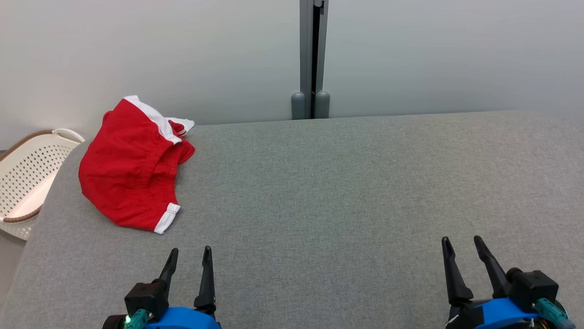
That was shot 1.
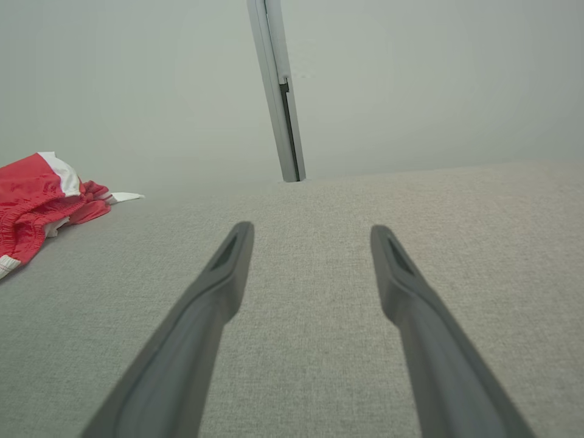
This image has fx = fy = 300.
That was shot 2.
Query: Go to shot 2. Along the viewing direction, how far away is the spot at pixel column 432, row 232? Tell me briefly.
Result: 0.303 m.
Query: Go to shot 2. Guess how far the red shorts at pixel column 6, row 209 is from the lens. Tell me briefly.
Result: 0.434 m or so.
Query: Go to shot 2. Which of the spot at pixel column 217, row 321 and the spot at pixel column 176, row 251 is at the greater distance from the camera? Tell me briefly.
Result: The more distant is the spot at pixel column 176, row 251.
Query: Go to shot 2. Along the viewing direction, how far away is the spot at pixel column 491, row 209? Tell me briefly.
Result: The depth is 0.320 m.
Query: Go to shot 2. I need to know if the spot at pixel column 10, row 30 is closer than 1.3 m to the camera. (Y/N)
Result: Y
